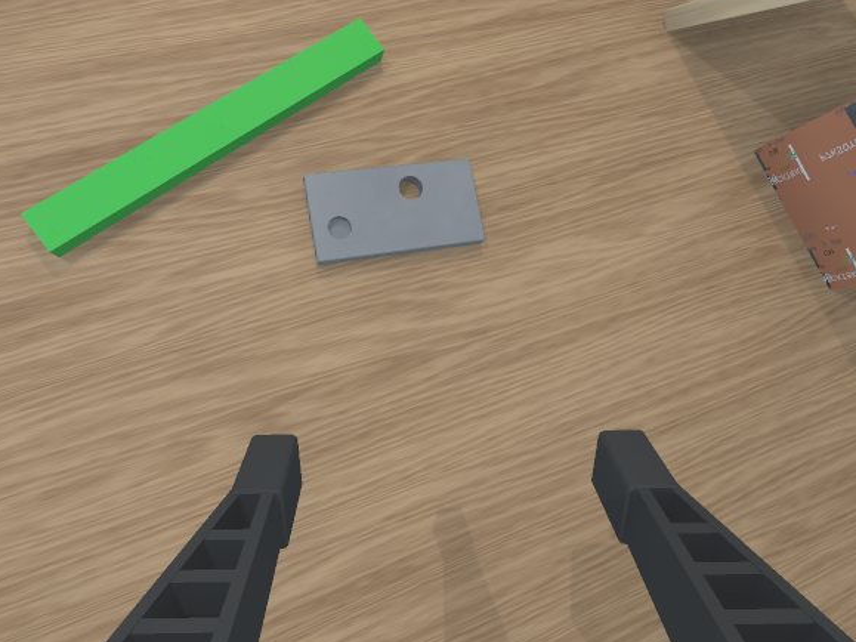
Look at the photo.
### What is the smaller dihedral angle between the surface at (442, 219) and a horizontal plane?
Around 0°

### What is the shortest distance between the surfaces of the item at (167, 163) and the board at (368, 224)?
Around 3.2cm

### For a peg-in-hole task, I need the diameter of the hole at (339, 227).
Around 1.2cm

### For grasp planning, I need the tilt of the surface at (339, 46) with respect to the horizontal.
Around 0°

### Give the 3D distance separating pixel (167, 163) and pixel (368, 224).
Around 9.8cm

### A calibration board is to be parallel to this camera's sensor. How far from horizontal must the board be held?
Around 15°

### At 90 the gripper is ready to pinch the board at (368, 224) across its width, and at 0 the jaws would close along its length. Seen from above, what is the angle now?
Around 10°

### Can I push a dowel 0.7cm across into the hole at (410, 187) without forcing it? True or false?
True

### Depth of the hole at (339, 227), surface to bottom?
Around 0.4cm

